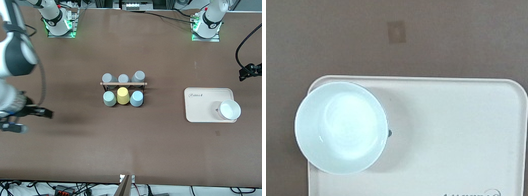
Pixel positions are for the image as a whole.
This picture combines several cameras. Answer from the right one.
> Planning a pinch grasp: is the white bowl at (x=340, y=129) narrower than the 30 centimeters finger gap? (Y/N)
Y
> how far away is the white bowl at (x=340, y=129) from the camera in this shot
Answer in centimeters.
54.2 centimeters
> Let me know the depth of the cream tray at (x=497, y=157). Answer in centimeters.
55.9 centimeters
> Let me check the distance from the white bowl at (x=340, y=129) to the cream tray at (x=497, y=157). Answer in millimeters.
222 millimeters
